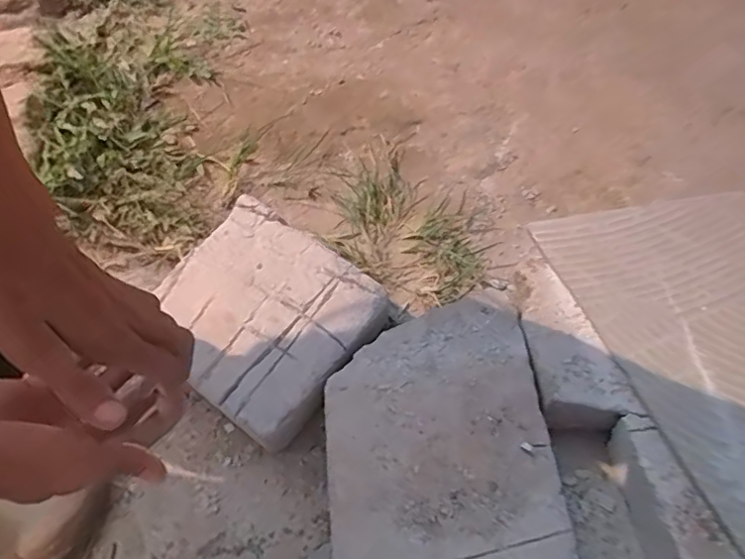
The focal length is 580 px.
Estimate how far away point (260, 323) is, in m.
0.590
